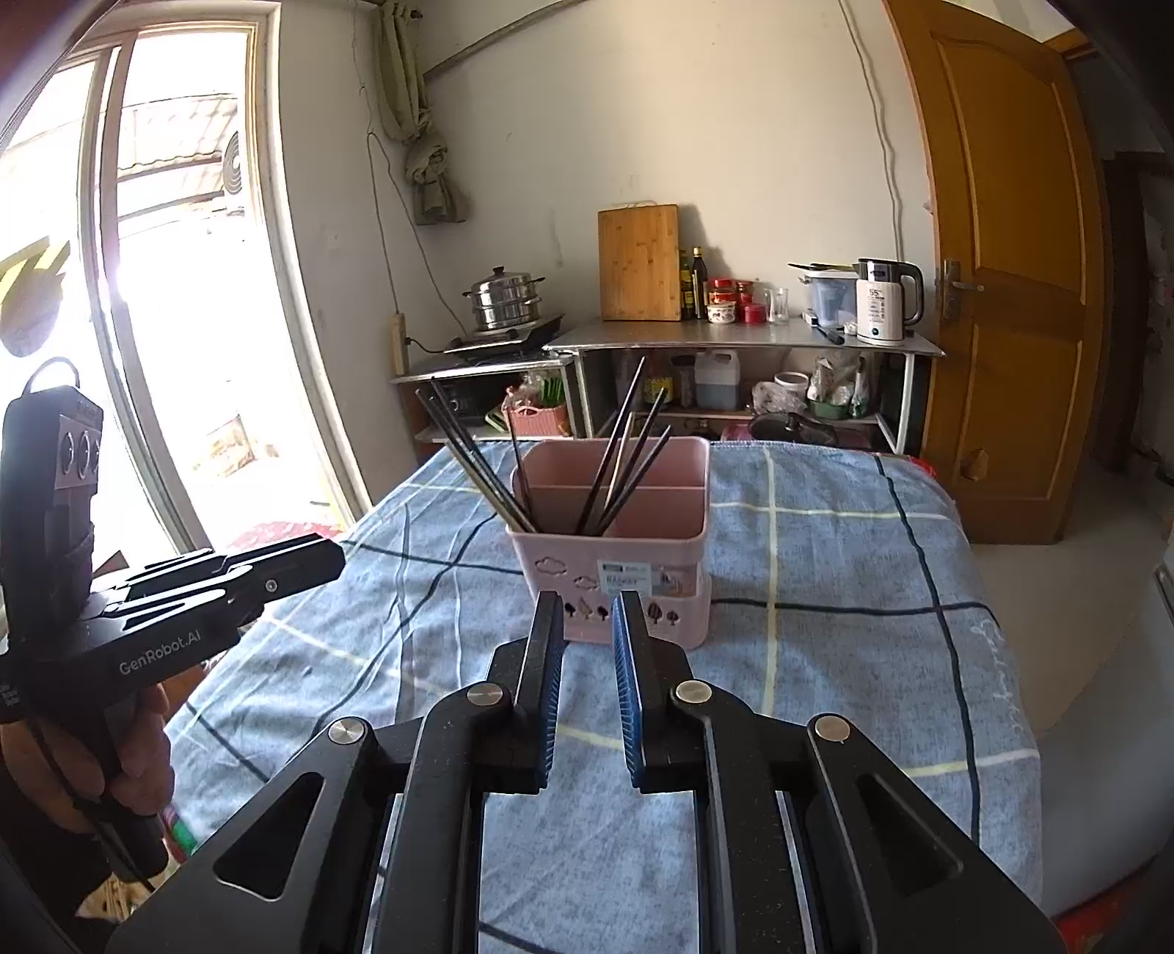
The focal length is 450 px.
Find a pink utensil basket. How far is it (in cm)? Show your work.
Location: (650, 551)
Opposite edges: (514, 545), (705, 542)
Size in pixels = √((705 − 514)² + (545 − 542)²) = 191 px
Physical size ≈ 13.9 cm
Distance = focal length × physical size / size in pixels = 450 × 13.9 / 191 = 32.7 cm
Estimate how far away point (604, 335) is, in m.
1.410
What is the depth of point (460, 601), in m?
0.426
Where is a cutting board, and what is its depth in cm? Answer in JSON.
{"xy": [637, 240], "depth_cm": 144.9}
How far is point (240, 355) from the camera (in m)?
2.374
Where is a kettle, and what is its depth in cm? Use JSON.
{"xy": [882, 319], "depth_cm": 95.6}
